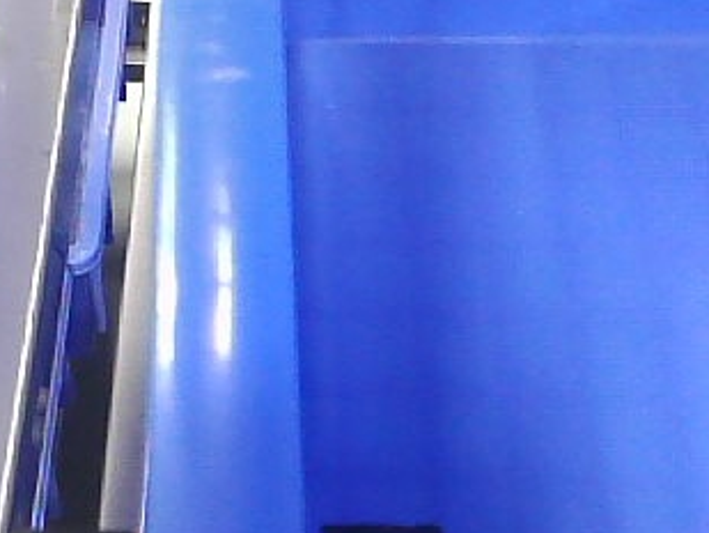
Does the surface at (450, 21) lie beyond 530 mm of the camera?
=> no
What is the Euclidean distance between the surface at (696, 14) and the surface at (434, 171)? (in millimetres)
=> ~87 mm
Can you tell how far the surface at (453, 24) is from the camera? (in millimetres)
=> ~335 mm
